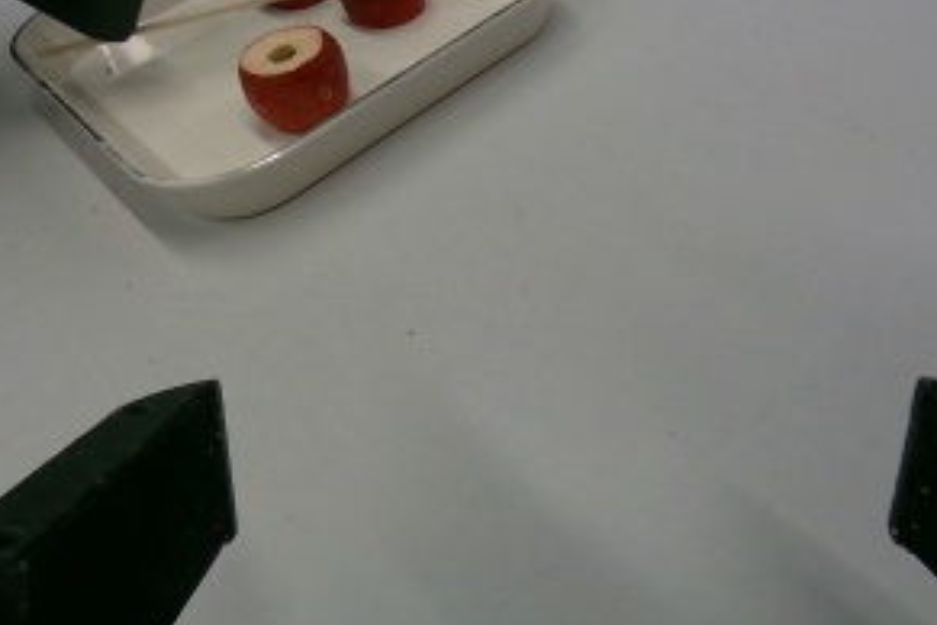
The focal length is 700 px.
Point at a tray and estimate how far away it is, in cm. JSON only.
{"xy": [146, 88], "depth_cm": 23.6}
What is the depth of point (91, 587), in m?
0.064
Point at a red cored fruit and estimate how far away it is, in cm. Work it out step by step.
Location: (294, 72)
Endpoints: (245, 96), (346, 62)
Span in pixels = √((346 - 245)² + (96 - 62)²) = 107 px
Physical span ≈ 3.0 cm
Depth = focal length · physical span / span in pixels = 700 · 3.0 / 107 = 19.6 cm
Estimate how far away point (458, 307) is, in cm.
16.1
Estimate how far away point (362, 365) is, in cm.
15.5
